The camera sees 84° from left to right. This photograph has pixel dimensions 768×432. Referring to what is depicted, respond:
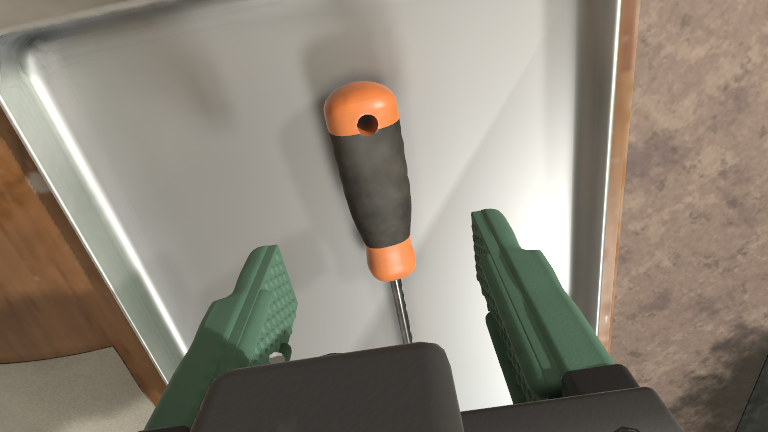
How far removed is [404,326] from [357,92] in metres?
0.14

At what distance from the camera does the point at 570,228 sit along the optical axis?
0.24 metres

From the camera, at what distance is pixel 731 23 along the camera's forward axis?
1.00m

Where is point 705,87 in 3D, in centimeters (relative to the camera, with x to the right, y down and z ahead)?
(80.5, -32.2, 106.8)

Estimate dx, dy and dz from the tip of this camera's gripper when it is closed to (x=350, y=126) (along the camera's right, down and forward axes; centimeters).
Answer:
(-1.2, -5.3, 1.9)

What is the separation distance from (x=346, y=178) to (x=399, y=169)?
0.079 ft

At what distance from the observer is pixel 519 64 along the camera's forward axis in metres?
0.20

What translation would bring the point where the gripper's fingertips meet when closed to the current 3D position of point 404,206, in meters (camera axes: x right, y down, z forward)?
(0.011, -0.021, 0.045)

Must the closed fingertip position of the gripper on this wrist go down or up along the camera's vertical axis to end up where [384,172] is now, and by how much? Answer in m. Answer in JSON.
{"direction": "up", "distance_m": 0.035}

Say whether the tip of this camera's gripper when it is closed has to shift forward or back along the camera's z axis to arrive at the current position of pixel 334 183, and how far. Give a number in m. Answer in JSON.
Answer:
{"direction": "forward", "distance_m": 0.067}

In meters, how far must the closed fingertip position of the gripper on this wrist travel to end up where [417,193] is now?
0.08

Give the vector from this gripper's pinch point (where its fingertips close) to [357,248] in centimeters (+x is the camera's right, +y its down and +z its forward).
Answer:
(-1.4, 0.2, 8.5)

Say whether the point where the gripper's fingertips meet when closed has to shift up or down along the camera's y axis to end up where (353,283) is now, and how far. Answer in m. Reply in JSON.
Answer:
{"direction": "down", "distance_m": 0.024}

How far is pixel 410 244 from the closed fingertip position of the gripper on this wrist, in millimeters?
65

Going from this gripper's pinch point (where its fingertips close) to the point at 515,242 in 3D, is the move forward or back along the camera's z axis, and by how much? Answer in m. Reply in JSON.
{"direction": "back", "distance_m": 0.030}

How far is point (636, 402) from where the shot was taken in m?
0.07

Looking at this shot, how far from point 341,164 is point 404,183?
0.101ft

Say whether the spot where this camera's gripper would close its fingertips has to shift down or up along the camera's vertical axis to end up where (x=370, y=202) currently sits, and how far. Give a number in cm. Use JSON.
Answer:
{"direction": "up", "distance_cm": 2.2}

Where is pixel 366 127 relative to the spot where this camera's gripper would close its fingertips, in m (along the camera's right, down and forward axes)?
(-0.006, -0.055, 0.031)

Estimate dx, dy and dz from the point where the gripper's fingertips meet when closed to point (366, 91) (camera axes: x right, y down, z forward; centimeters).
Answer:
(-0.6, -6.7, 1.8)
